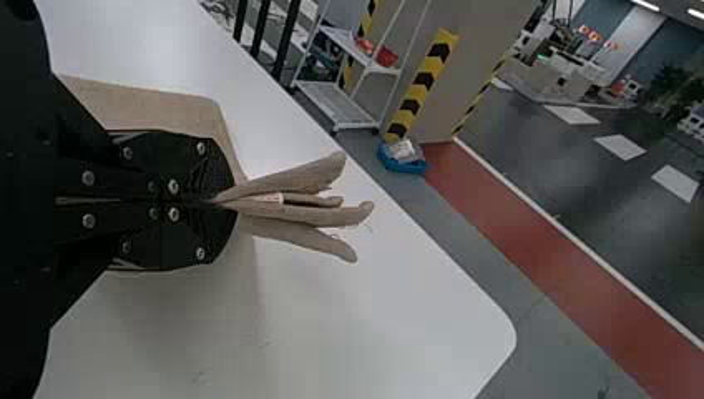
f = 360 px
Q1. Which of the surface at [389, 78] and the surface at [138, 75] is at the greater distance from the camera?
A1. surface at [389, 78]

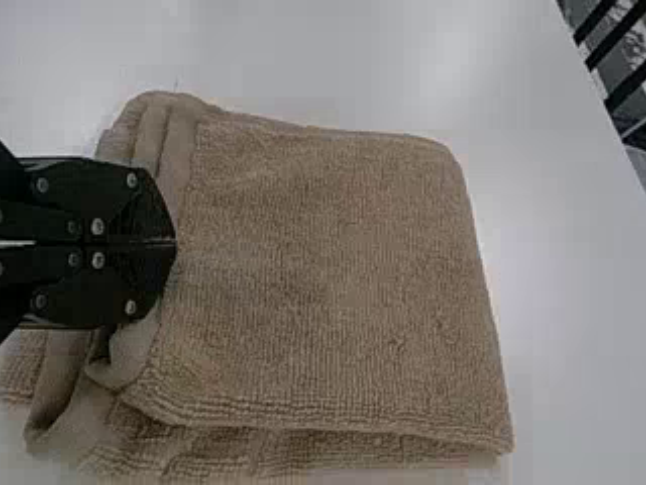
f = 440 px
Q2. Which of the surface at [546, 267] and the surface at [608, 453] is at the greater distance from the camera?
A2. surface at [546, 267]

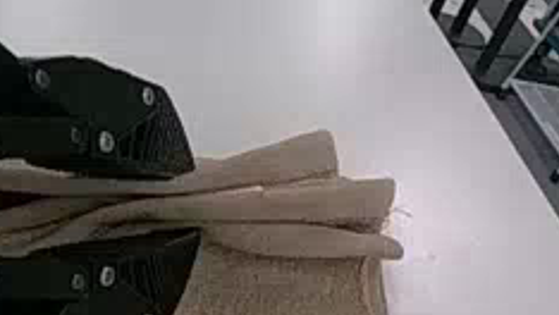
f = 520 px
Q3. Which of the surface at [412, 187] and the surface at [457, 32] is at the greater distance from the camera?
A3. surface at [457, 32]

